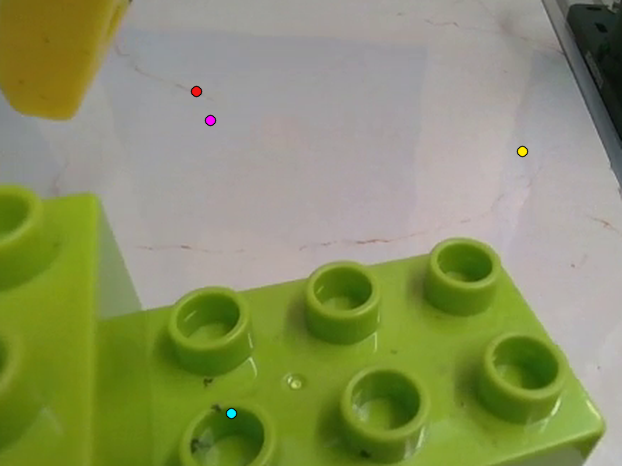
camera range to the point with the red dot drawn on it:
34 centimeters.
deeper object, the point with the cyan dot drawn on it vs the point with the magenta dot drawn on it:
The point with the magenta dot drawn on it.
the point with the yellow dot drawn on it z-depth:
29 centimeters.
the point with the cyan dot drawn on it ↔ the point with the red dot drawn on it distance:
29 centimeters.
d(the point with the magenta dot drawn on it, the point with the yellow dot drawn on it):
17 centimeters.
